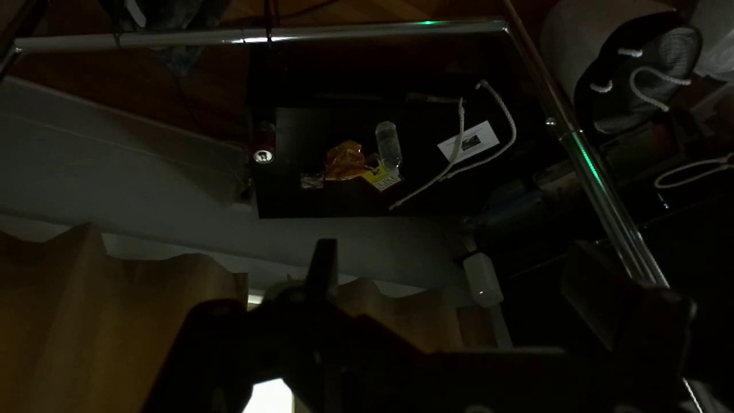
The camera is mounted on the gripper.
Query: Say the depth of the point at [13, 92]. (Unit: m)
Result: 1.47 meters
Query: How far into the scene is the point at [202, 63], counting from the camera? (Unit: m)
Result: 1.53 meters
Query: how far away is the point at [218, 38] from the camera in this shot
(Unit: m)
Result: 0.58 meters
Query: Do you think the bottle located at [389, 143] or the point at [413, 336] is closer to the camera?
Result: The bottle located at [389, 143]
Query: Estimate the true distance between the bottle located at [389, 143] and the orange packet located at [344, 161]. (Unit: m)
Result: 0.15 meters
Query: Say whether the point at [348, 257] sits closer to the lens than the orange packet located at [344, 161] does. (yes/no)
Result: No
Query: With the point at [36, 264] as zero, what's the depth of the point at [566, 79]? (Unit: m)
Result: 0.40 meters
Query: Estimate the real-world distance between the point at [413, 336] and the point at [348, 257]. (Unit: m)
Result: 0.40 meters
